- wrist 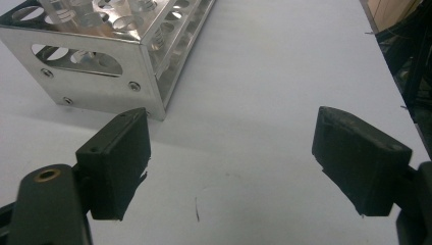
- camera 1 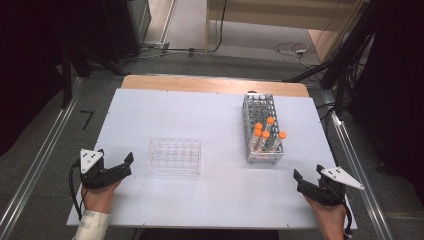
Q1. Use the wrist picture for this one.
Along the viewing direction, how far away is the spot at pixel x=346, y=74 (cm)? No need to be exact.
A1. 22

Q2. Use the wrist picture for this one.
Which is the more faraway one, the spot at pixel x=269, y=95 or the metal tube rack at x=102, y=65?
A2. spot at pixel x=269, y=95

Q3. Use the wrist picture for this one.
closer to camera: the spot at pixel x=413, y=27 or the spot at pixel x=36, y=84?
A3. spot at pixel x=36, y=84

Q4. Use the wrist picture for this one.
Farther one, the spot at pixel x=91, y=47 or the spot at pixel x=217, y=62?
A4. spot at pixel x=217, y=62

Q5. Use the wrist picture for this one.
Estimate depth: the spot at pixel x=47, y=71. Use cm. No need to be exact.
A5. 16

